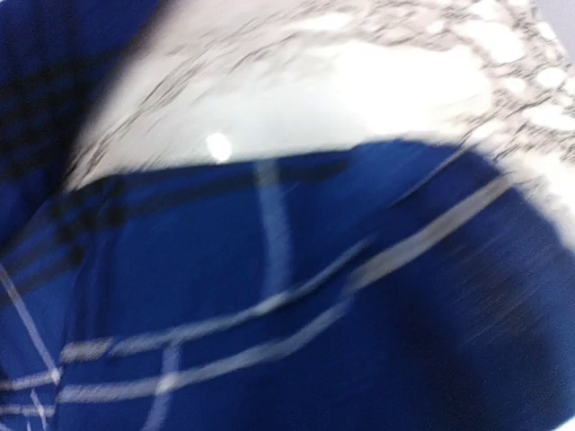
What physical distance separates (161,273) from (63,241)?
1.91 inches

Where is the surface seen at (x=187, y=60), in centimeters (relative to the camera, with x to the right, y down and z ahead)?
(-3.6, -5.9, 10.7)

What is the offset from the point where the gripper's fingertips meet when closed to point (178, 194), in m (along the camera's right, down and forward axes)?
(-0.036, -0.058, 0.008)

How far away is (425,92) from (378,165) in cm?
3.6

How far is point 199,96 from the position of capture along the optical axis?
106mm

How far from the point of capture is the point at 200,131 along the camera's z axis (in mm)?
105

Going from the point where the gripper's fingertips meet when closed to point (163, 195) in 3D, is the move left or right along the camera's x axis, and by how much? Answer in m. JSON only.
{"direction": "left", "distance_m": 0.041}

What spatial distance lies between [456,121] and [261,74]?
0.246 feet

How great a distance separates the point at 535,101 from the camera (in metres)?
0.099

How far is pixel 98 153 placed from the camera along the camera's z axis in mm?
107

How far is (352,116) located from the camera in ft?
0.336

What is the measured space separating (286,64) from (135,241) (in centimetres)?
8.2

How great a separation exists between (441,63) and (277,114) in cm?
7.0

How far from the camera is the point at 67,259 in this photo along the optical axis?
98mm

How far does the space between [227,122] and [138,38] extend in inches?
2.39

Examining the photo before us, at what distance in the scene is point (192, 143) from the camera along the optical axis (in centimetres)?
10.5

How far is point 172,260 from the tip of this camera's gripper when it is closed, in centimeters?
5.1

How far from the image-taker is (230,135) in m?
0.104

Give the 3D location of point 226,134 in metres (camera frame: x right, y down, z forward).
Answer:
(-0.018, -0.027, 0.104)

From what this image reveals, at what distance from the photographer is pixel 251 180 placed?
0.103 metres

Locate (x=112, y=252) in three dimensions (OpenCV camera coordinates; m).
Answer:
(-0.058, 0.014, 0.096)
